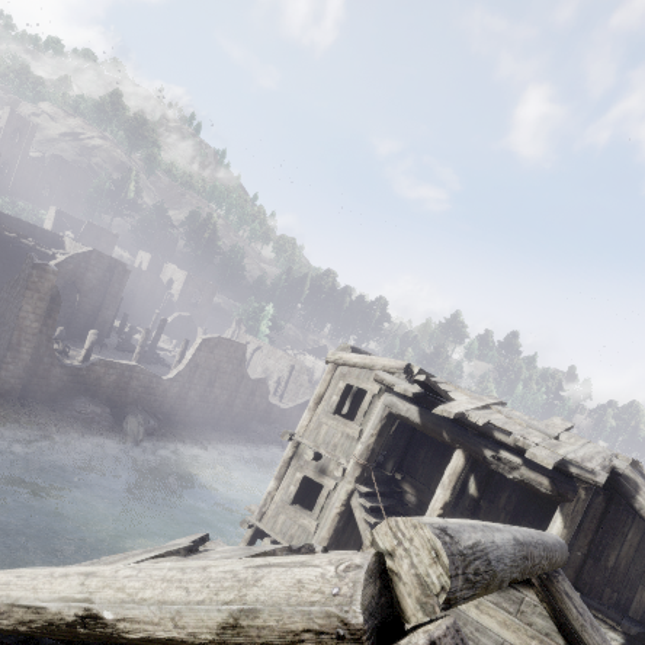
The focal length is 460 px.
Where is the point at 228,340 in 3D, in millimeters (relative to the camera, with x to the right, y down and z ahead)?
(-7043, 1539, 33953)

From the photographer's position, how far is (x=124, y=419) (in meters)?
26.9

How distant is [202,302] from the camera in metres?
67.2

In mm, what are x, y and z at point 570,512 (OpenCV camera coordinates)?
(4741, 3720, 9035)

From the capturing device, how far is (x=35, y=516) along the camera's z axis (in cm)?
1591

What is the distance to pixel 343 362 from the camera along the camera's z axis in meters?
13.1

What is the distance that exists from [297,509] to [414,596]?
37.2 feet

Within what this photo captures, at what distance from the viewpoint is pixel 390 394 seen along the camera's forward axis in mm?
11806

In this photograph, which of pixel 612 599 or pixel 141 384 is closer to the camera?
pixel 612 599

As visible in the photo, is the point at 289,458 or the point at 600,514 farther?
the point at 289,458

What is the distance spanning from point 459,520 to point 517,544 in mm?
920

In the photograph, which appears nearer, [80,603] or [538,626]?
[80,603]

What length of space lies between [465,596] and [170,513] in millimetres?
21849

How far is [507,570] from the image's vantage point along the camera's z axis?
9.38 feet

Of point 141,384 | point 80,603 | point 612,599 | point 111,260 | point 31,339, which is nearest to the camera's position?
point 80,603

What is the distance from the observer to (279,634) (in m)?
1.88

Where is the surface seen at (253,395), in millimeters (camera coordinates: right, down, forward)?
(-5888, 6339, 38049)

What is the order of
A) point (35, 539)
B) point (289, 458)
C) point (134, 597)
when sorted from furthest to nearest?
point (35, 539) → point (289, 458) → point (134, 597)

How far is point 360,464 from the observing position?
11.6 metres

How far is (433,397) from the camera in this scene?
10.9 metres

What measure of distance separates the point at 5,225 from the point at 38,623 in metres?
40.2

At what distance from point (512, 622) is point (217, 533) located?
18.4 meters

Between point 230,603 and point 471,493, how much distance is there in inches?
444
